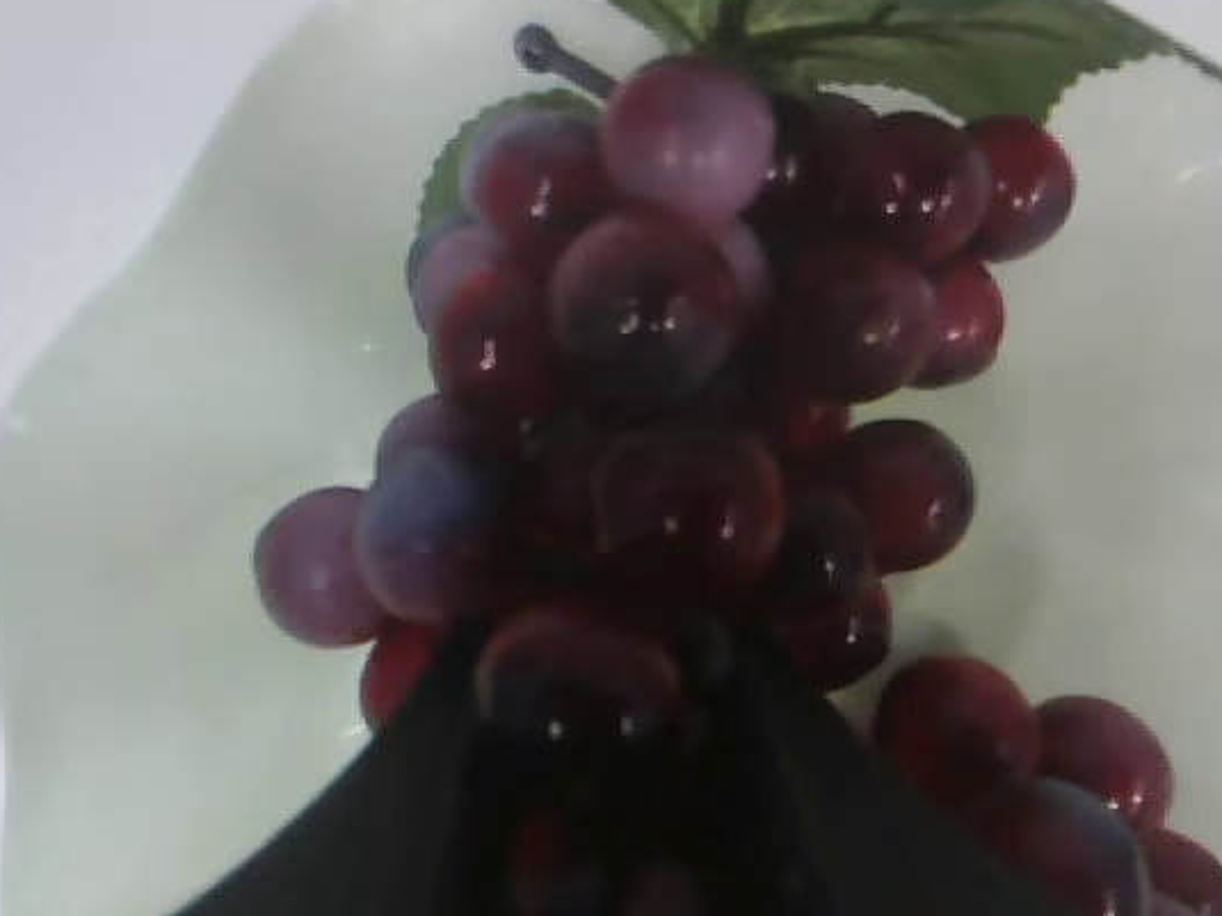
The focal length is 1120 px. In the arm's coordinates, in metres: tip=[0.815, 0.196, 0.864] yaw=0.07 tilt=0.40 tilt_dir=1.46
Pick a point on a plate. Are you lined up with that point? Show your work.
Plate: pixel (1134, 567)
Going straight down, the gripper lands at: (611, 702)
Offset right in the image ≈ 0.104 m
Offset up in the image ≈ 0.006 m
Image right, in the arm's axes = (cos(yaw), sin(yaw)) = (cos(0.07), sin(0.07)) = (0.998, 0.070)
Image up, in the arm's axes = (-sin(yaw), cos(yaw)) = (-0.070, 0.998)
Move = offset right × image right + offset up × image up = 0.104 × (0.998, 0.070) + 0.006 × (-0.070, 0.998) = (0.103, 0.013) m
New position = tip + move = (0.815, 0.196) + (0.103, 0.013) = (0.918, 0.209) m
Length of the move = √(0.103² + 0.013²) = 0.104 m
Lined up (within 0.02 m)? 0.104 ≥ 0.02, so no
